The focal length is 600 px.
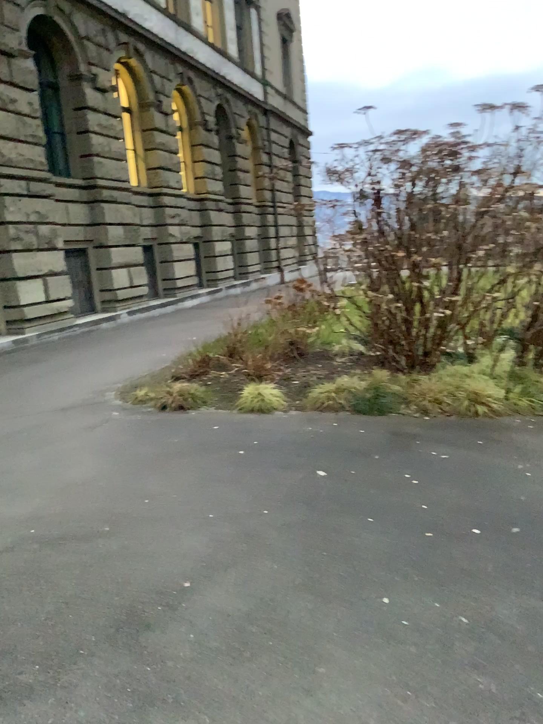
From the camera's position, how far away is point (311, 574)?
2.84 metres

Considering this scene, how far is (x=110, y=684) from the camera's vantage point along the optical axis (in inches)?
86.7

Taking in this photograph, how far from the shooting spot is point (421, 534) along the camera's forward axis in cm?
316

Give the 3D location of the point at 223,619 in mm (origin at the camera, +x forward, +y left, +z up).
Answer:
(2527, 197, -1114)

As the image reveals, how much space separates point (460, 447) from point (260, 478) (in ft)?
4.89

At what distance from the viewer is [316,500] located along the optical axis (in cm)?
362

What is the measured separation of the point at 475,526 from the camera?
3217mm

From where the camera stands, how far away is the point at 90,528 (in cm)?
343

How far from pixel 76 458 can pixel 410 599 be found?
292 centimetres

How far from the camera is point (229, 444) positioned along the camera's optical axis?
4.70 m

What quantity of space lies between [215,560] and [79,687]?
3.05ft

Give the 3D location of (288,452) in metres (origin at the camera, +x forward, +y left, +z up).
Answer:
(4.44, -0.13, -0.73)

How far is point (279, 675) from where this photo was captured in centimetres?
218

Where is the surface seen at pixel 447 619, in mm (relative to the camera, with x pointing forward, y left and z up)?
(2465, -723, -1086)

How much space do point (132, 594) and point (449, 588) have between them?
1430mm

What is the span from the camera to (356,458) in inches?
168

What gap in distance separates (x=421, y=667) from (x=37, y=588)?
5.86 ft
